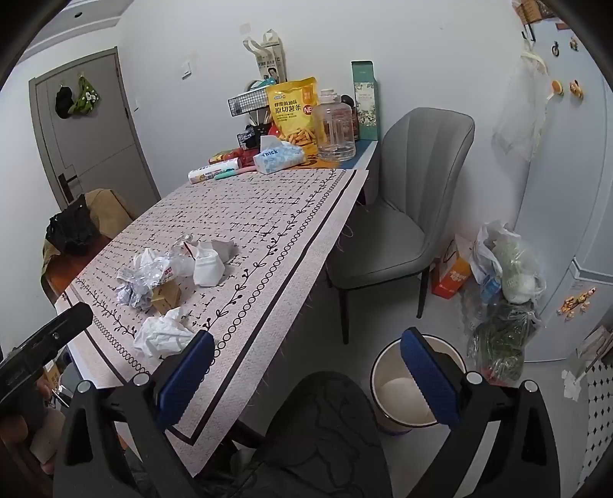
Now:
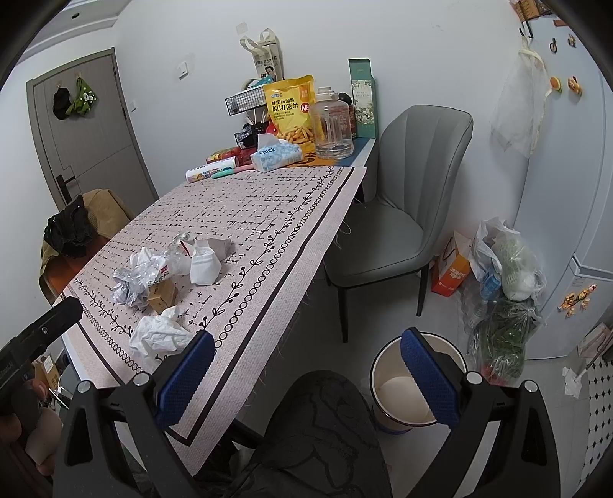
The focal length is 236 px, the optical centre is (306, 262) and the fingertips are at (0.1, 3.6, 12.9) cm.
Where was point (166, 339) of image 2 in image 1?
[171, 340]
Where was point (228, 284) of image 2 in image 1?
[231, 286]
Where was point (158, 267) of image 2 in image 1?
[162, 269]
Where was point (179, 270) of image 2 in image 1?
[183, 271]
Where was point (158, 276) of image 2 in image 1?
[162, 278]
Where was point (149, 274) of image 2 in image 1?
[153, 275]
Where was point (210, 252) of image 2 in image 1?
[213, 254]
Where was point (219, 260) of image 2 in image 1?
[223, 262]
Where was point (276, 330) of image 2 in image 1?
[279, 331]
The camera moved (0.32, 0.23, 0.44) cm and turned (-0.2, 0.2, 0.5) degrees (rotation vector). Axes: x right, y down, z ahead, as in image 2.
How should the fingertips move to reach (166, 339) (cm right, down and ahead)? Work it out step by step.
In image 1: (171, 340)
Lens distortion: too large to triangulate
Depth ~ 21.3 cm
Right of the camera ~ -15.2 cm
Down from the camera ~ 8.3 cm
From the fingertips = (right, down, depth) - fingertips = (-15.2, 8.3, 21.3) - (0.1, 3.6, 12.9) = (-15.3, 4.7, 8.4) cm
Between the fingers? no
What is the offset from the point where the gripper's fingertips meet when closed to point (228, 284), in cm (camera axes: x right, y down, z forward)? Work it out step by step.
In image 1: (231, 286)
Lens distortion: small
With the camera's turn undone = (231, 286) rotated by (0.2, -0.2, -0.5) degrees = (230, 286)
Shift in x = 230 - 228 = 2 px, too small to triangulate
Depth ~ 31.1 cm
Right of the camera ~ -10.8 cm
Down from the camera ~ 3.0 cm
From the fingertips = (right, down, depth) - fingertips = (-10.8, 3.0, 31.1) - (0.1, 3.6, 12.9) = (-10.9, -0.6, 18.2) cm
Between the fingers? no
